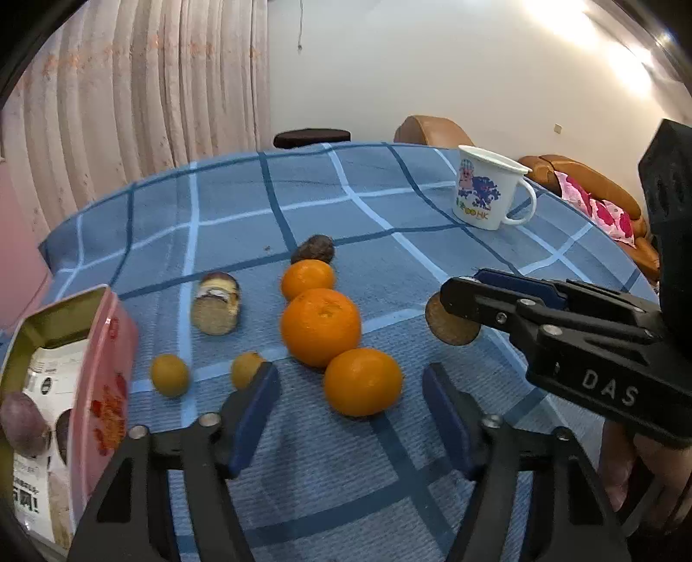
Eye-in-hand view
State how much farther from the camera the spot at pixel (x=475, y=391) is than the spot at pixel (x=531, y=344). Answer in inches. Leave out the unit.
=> 3.0
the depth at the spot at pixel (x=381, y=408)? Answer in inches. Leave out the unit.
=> 4.9
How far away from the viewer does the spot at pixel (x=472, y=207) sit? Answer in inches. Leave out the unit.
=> 12.0
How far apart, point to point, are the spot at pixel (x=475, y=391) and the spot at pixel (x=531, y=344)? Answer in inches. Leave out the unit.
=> 3.5
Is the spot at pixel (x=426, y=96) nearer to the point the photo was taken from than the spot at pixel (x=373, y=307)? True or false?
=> false
